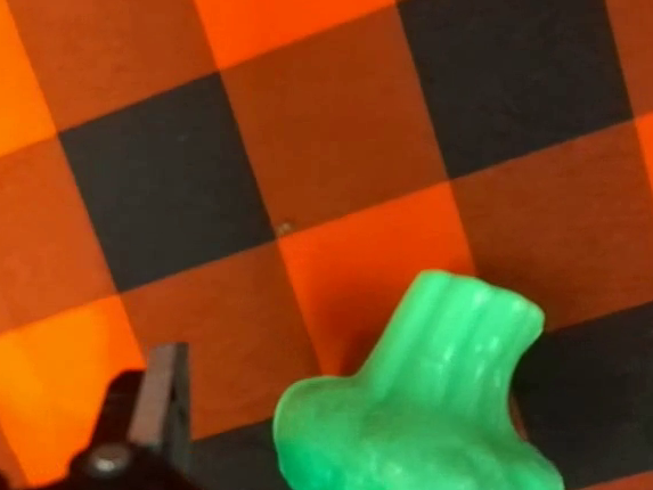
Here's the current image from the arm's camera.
Operator: Give me the depth of point column 381, row 177. Tell me briefly.
Robot: Estimated at 0.190 m.
Operator: What's the z-distance of point column 530, row 51 from the camera? Tell me briefly.
Robot: 0.183 m from the camera.
Operator: I want to know how far point column 231, row 169 is from point column 37, row 193. Tell me briefly.
Robot: Looks like 0.048 m.
Operator: Estimate how far from the lens point column 37, row 193 is. Tell me briefly.
Robot: It's roughly 0.197 m from the lens.
Operator: Can you estimate how far point column 347, row 302 is from point column 360, row 122? Tell me briefly.
Robot: approx 0.042 m
Operator: What distance separates point column 530, row 51 from point column 381, row 177? Tell me briefly.
Robot: ~0.041 m
